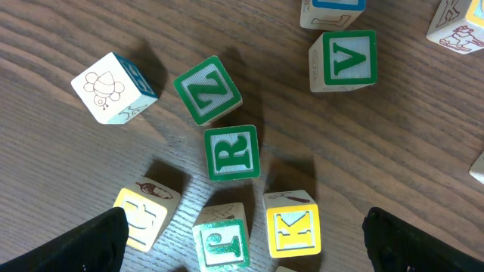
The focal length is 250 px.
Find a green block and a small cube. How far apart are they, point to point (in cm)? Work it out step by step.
Green block: at (231, 142), depth ≈ 13.8 cm
Small cube: at (111, 87), depth ≈ 13.7 cm
Gap across the image ≈ 7.4 cm
Depth gap = 13.8 − 13.7 = 0.1 cm
Total distance = √(gap across the image² + depth gap²) = √(7.4² + 0.1²) = 7.4 cm
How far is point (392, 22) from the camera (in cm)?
16.4
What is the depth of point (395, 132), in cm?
16.7
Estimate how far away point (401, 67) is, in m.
0.17
